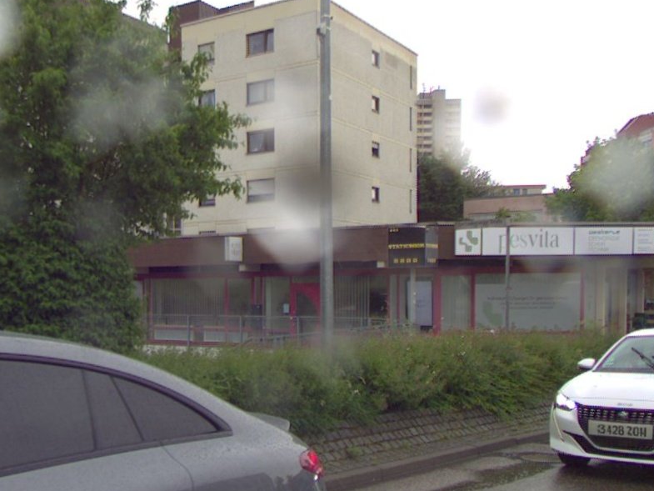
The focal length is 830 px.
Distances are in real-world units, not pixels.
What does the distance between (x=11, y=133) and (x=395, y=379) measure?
498 centimetres

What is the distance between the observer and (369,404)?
9.57 meters

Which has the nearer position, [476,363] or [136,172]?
[136,172]

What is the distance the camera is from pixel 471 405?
36.5 feet

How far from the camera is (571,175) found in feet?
177

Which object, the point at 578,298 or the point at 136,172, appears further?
the point at 578,298

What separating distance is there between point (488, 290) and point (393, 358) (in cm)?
1872

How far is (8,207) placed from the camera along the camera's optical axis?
8125mm

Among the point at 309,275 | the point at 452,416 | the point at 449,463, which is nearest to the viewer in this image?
the point at 449,463

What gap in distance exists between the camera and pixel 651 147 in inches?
2077

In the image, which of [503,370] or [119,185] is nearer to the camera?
[119,185]

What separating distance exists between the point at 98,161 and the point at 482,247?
62.5 feet

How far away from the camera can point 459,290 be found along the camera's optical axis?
28.1 metres

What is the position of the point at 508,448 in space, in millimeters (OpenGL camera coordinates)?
(2074, -2308, -10312)

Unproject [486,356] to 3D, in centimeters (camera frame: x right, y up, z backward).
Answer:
(205, -143, -1166)

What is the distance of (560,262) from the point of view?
2904 centimetres

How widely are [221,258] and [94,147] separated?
20529mm

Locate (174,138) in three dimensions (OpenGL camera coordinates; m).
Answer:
(-1.43, 0.97, -7.75)

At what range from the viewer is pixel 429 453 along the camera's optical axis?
29.8ft

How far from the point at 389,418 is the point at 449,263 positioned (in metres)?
18.4

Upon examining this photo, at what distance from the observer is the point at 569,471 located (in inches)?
349

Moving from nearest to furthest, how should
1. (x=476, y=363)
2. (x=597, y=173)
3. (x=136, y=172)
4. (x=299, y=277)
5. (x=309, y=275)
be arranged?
(x=136, y=172)
(x=476, y=363)
(x=299, y=277)
(x=309, y=275)
(x=597, y=173)

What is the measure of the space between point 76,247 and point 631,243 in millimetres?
23459
